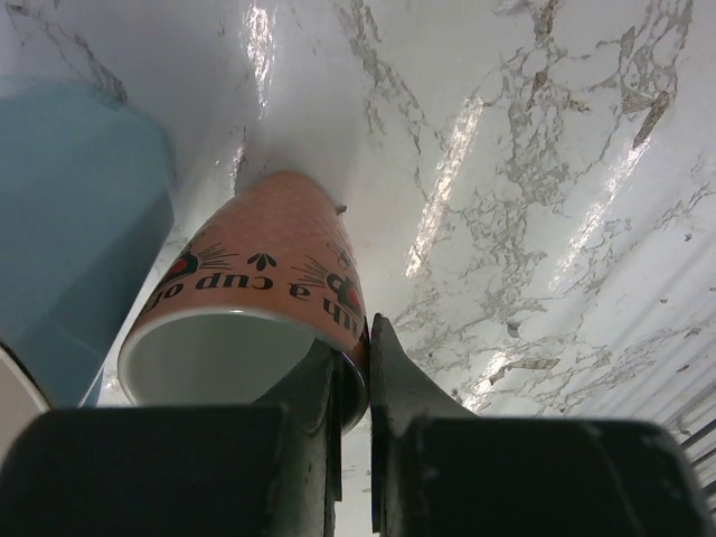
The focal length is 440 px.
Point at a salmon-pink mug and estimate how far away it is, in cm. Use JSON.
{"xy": [262, 284], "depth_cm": 10.9}
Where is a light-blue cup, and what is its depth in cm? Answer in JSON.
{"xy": [87, 217], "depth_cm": 10.6}
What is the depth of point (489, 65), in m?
0.153
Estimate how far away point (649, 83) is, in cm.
15.6
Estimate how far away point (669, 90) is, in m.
0.158
